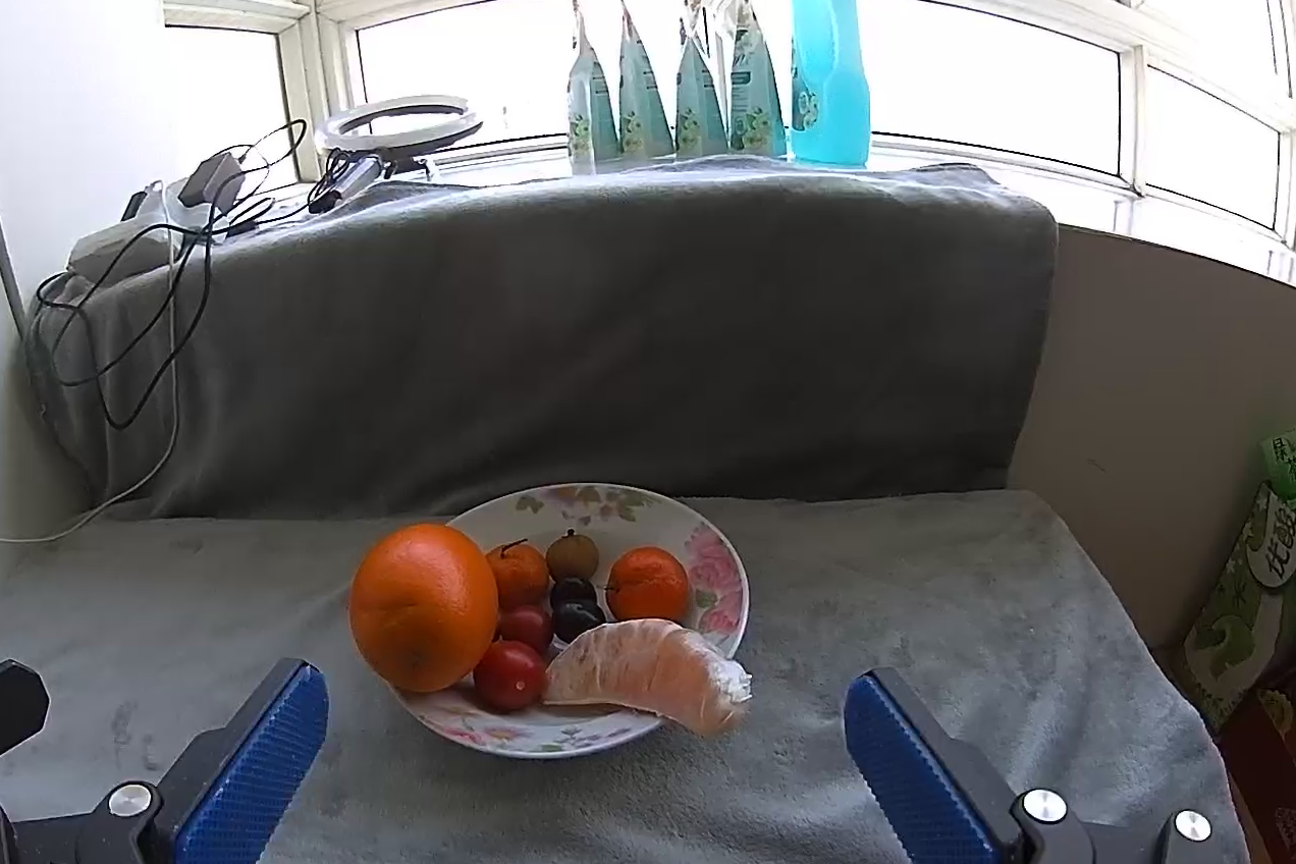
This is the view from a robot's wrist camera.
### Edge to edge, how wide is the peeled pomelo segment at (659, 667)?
The breadth of the peeled pomelo segment at (659, 667) is about 3.7cm.

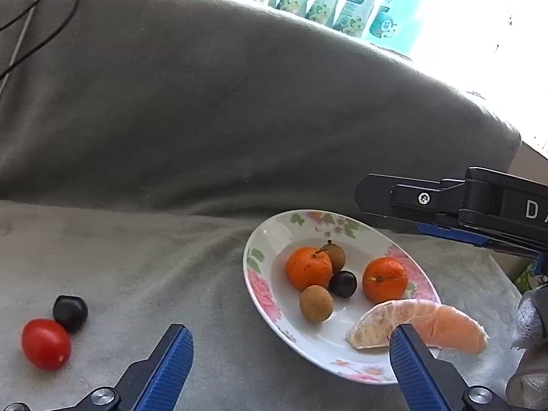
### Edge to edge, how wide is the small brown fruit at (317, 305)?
The breadth of the small brown fruit at (317, 305) is about 2.5cm.

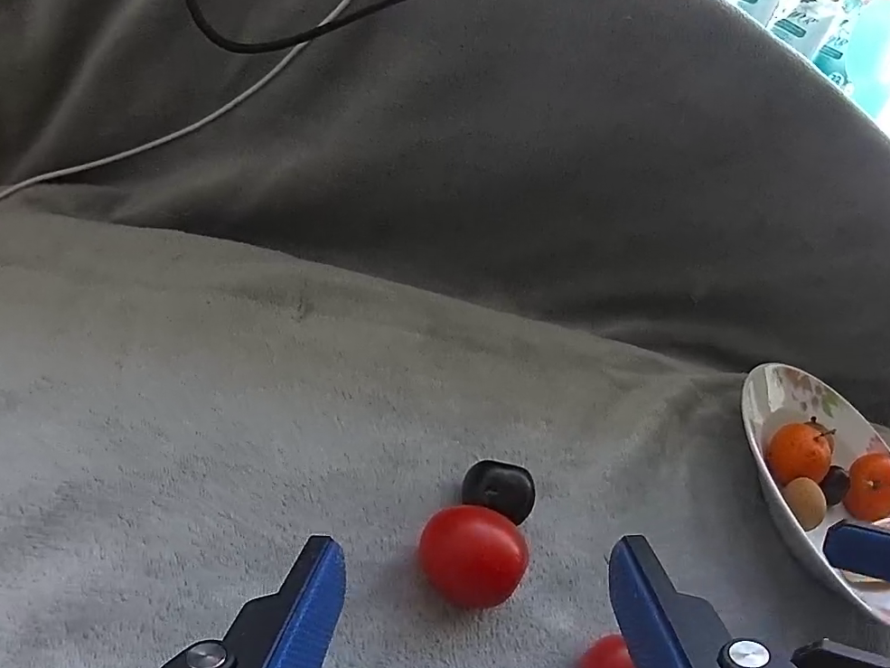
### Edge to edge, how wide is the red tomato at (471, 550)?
The breadth of the red tomato at (471, 550) is about 3.2cm.

